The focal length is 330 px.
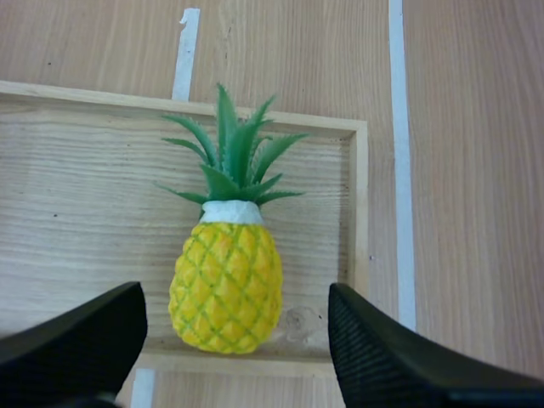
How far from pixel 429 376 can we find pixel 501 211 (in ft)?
0.757

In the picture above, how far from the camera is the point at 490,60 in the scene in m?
0.265

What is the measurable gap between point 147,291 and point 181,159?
8.6 cm

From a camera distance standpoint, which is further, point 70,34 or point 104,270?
point 70,34

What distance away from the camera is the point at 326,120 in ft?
0.705

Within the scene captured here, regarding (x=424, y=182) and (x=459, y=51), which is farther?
(x=459, y=51)

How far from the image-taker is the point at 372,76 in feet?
0.827

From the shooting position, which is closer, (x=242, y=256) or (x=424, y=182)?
(x=242, y=256)

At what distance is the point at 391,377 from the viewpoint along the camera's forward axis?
0.067 meters

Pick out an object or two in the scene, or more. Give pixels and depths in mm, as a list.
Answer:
- tray [77,205]: 204 mm
- pineapple [227,285]: 147 mm

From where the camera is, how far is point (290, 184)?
0.720ft

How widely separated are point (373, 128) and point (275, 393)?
0.628ft

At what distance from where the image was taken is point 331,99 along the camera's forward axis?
245mm

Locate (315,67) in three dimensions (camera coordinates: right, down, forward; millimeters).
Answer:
(32, -106, 250)

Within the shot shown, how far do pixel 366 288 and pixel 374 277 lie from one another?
27mm

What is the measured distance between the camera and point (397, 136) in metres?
0.243

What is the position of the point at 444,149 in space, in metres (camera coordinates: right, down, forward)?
(0.127, -0.043, 0.245)

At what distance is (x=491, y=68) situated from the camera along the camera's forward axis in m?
0.264
